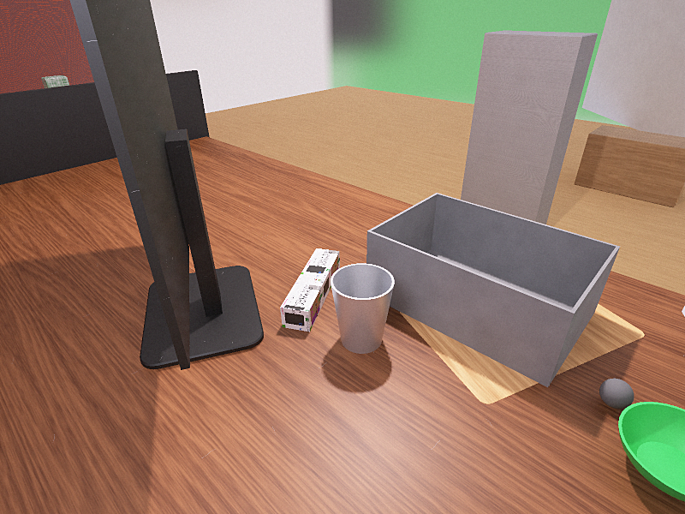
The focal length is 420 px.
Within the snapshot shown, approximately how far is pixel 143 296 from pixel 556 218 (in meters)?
2.375

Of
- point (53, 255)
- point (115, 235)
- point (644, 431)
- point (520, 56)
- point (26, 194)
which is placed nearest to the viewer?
point (644, 431)

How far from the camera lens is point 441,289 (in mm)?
585

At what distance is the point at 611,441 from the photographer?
463mm

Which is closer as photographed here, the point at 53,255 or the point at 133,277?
the point at 133,277

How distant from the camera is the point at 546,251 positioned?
66.3 centimetres

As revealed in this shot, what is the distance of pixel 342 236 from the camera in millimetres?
880

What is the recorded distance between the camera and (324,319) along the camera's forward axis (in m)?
0.649

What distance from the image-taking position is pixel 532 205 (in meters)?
2.017

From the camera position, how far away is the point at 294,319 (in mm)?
618

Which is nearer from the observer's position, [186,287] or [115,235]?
[186,287]

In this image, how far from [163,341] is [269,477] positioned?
0.874ft

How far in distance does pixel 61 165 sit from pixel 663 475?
1.513 meters

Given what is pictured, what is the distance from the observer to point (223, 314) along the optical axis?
0.645 m

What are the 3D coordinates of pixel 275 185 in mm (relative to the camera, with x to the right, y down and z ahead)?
(-182, -194, 1129)

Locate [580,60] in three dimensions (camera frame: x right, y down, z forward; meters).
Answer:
(0.976, -0.804, 1.705)

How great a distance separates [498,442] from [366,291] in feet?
0.830

